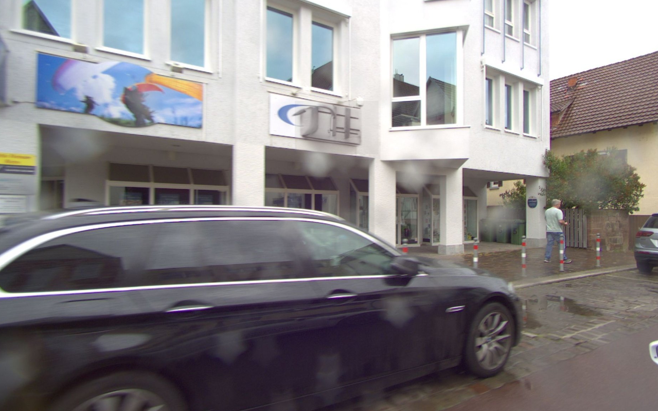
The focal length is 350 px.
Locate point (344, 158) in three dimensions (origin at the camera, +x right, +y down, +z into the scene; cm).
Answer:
(49, -145, 1119)

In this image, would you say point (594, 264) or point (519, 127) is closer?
point (594, 264)

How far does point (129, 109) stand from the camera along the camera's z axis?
7.10 m

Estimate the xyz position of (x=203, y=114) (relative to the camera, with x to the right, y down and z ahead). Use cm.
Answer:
(-283, -197, 785)

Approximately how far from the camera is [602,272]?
9.05 metres

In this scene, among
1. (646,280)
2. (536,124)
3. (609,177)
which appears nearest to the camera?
(646,280)

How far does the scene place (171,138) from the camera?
8234 mm

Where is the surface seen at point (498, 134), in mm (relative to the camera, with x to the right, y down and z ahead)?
(6395, -2583, 13262)

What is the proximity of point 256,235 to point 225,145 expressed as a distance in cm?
714

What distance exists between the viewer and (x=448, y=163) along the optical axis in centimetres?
1163

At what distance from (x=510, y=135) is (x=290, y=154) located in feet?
29.4

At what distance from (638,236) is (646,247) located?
1.06 feet

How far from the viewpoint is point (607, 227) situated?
1496 cm

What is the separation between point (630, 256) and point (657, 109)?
13.8 metres

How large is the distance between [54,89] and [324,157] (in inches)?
267

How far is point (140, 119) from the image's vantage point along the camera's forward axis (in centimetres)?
718

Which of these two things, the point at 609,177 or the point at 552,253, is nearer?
the point at 552,253

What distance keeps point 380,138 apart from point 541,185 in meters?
9.03

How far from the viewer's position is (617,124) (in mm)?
19034

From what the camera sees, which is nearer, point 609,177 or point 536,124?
point 609,177

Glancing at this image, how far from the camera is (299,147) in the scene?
9174mm

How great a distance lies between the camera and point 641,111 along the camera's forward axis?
1860 cm

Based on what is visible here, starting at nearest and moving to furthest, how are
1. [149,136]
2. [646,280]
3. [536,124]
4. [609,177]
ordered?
1. [149,136]
2. [646,280]
3. [609,177]
4. [536,124]
